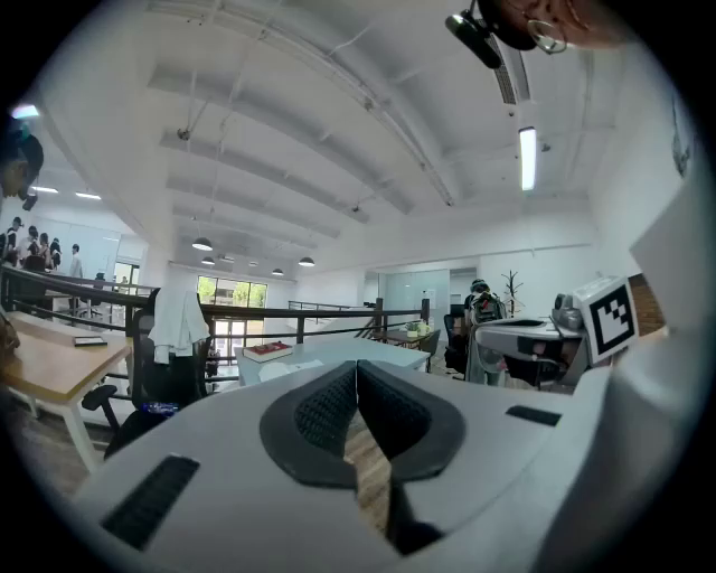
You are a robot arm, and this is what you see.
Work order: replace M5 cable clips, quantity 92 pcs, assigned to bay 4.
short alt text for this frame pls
Fisheye wrist view of a white open-plan office
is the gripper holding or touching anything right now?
No, there's nothing between the black fingers and they don't appear to be touching any object.
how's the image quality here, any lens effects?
It's a bright indoor shot with strong fisheye distortion, dark corners and slightly soft detail.
Depth reading at the table at (x=387, y=348)? Use a full sentence.
The table at (x=387, y=348) has a depth from the camera of 4.5 feet.
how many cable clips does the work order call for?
The work order calls for 92 pcs of M5 cable clips.
how much behind the red book at (x=270, y=350) is the point at (x=386, y=237)
Use a full sentence.
Measured from the camera, the point at (x=386, y=237) sits behind the red book at (x=270, y=350) by 13.3 feet.
